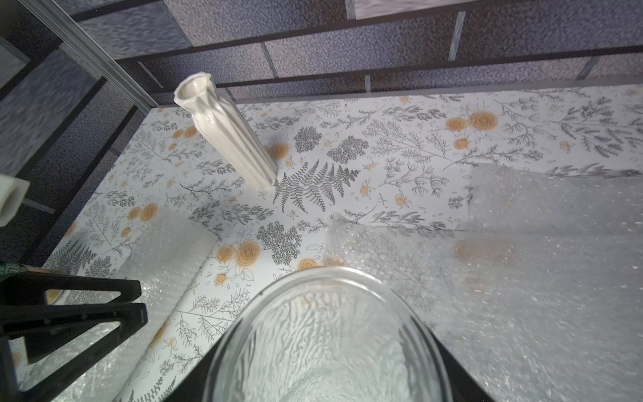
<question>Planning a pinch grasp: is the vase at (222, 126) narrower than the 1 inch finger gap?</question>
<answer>No.</answer>
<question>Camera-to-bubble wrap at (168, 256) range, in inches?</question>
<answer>The bubble wrap at (168, 256) is at a depth of 12.5 inches.</answer>
